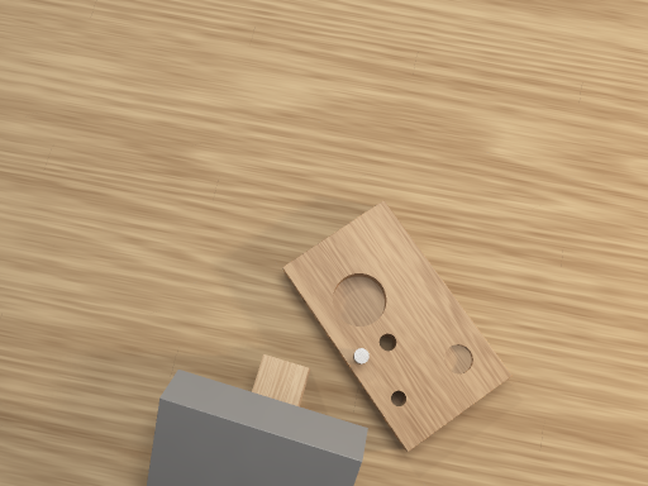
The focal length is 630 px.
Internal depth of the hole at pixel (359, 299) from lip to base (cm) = 2cm
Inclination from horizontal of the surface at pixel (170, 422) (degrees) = 38 deg
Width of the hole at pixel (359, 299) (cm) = 5cm
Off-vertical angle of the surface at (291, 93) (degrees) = 90 deg
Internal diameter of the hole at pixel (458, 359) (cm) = 3cm
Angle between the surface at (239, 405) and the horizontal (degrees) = 52 deg
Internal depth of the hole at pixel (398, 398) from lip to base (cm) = 3cm
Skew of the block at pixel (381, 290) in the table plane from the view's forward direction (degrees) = 34 deg
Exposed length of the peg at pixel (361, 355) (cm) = 2cm
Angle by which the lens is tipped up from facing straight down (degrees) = 13 deg
